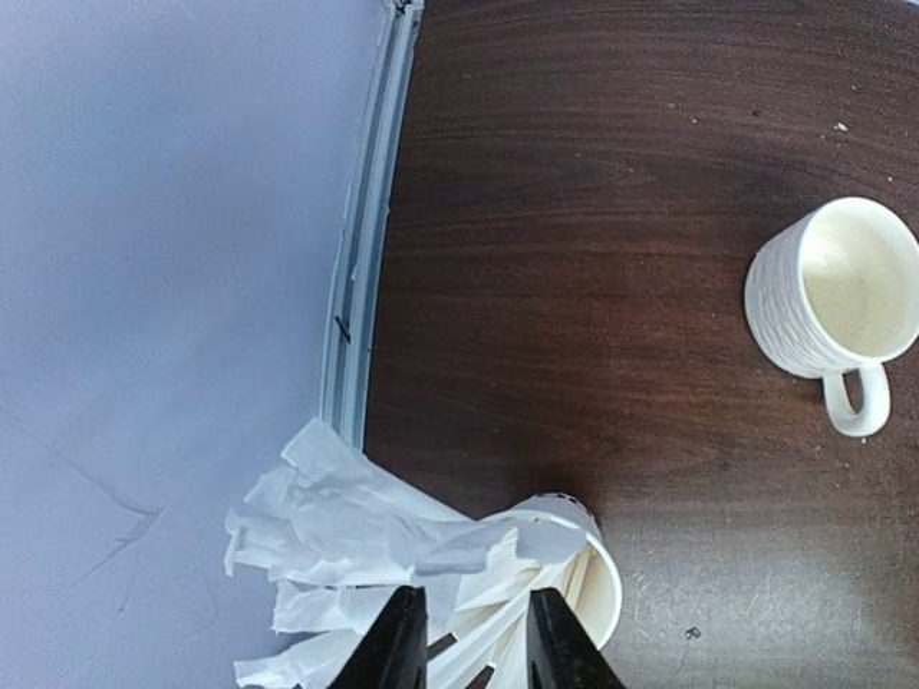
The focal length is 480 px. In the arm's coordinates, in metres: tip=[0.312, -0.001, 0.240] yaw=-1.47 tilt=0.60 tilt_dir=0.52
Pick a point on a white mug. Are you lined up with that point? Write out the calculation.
White mug: pixel (830, 294)
Going straight down, the gripper lands at: (567, 477)
Error right in the picture ~ 0.190 m
Error up in the picture ~ 0.117 m
Picture right, in the arm's axes = (cos(yaw), sin(yaw)) = (cos(-1.47), sin(-1.47)) = (0.101, -0.995)
Picture up, in the arm's axes = (-sin(yaw), cos(yaw)) = (0.995, 0.101)
Move = error right * picture right + error up * picture up = 0.190 * (0.101, -0.995) + 0.117 * (0.995, 0.101) = (0.136, -0.177) m
Target = tip + move = (0.312, -0.001) + (0.136, -0.177) = (0.448, -0.178) m
Length of the move = sqrt(0.136**2 + (-0.177)**2) = 0.223 m
Lined up (within 0.02 m)? 0.223 >= 0.02, so no
